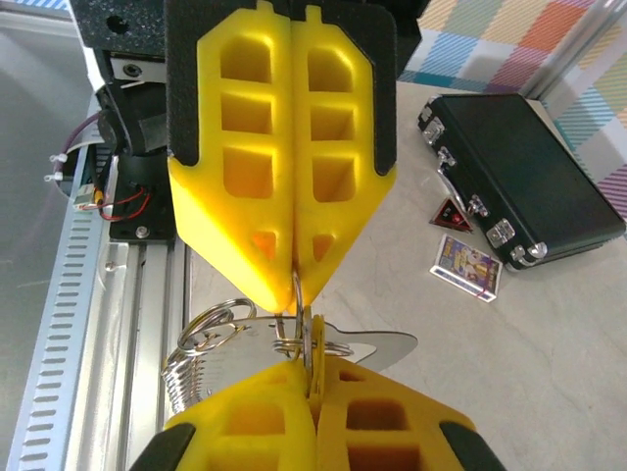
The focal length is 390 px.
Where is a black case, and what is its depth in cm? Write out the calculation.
Position in the image: (507, 171)
Opposite edges: (445, 95), (573, 253)
Span in the image = √((573 - 445)² + (253 - 95)²) = 203 px
Physical span ≈ 30.1 cm
Depth = focal length · physical span / span in the image = 390 · 30.1 / 203 = 57.8 cm
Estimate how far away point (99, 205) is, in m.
0.431
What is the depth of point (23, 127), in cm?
47.2
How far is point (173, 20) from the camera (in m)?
0.076
